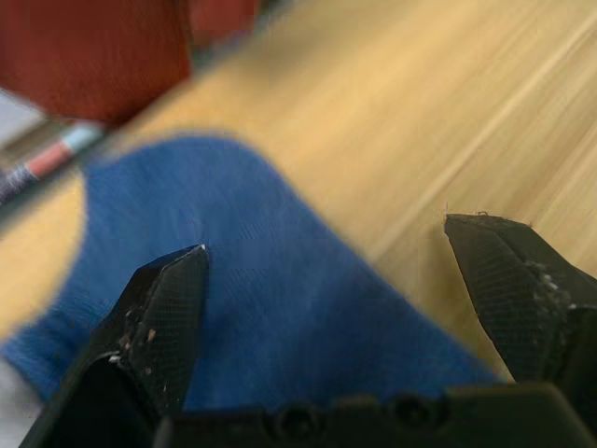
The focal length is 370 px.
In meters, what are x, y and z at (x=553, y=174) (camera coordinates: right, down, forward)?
(0.087, -0.018, 0.127)

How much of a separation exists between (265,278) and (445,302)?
54mm

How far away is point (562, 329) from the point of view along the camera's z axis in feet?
0.203

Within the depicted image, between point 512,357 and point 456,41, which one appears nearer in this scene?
point 512,357

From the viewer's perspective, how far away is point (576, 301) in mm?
61

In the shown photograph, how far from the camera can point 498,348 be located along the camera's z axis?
0.083 m

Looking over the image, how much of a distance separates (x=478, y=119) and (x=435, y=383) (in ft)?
0.309

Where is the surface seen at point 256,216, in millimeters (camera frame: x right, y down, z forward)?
(-14, -3, 122)

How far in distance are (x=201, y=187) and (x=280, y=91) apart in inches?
2.01

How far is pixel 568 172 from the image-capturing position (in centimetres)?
12.7

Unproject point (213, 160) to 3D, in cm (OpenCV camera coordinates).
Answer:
(-3.0, -2.3, 13.1)

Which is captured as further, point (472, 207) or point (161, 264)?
point (472, 207)

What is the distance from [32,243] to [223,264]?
0.203 ft

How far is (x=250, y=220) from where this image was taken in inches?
4.75

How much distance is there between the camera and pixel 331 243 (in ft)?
0.394

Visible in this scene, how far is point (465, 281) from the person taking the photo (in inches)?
4.06

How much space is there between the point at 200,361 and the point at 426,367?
6.1 centimetres

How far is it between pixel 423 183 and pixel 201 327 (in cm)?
8.5

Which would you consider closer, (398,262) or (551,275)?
(551,275)

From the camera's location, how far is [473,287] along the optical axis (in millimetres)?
97

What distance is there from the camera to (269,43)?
158 millimetres
